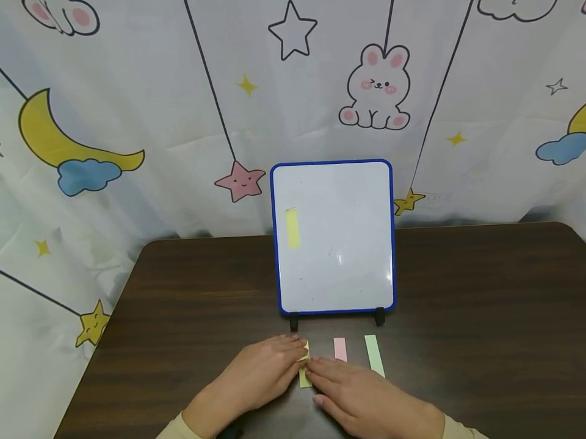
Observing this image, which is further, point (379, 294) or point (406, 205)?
point (406, 205)

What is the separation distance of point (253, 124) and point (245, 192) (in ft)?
0.52

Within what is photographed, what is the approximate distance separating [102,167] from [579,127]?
33.60 inches

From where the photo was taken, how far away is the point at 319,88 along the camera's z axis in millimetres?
443

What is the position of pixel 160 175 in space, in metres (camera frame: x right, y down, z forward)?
(-0.253, -0.093, 0.570)

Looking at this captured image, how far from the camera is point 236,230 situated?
688mm

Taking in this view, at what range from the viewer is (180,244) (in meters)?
0.71

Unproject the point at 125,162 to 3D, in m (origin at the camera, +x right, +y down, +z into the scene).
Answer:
(-0.304, -0.116, 0.548)

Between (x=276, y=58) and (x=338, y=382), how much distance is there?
0.50m

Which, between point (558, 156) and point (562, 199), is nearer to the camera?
point (558, 156)

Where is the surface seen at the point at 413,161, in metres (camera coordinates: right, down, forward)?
(0.240, -0.128, 0.553)

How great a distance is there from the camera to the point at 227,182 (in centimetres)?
56.9

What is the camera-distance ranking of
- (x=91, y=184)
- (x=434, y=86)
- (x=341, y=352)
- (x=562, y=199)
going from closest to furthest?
(x=434, y=86)
(x=341, y=352)
(x=91, y=184)
(x=562, y=199)

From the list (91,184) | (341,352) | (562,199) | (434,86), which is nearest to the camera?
(434,86)

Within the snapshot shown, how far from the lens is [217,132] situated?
0.49m

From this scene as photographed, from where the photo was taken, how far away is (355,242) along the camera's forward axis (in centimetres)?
49.9

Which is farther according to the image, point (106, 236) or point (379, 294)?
point (106, 236)

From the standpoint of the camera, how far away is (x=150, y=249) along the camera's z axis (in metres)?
0.70

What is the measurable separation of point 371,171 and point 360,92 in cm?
14.0

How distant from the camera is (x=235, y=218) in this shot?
651mm

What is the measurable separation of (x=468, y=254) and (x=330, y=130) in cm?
39.8

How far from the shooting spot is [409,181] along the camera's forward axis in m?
0.59

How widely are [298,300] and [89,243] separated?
41.0 cm
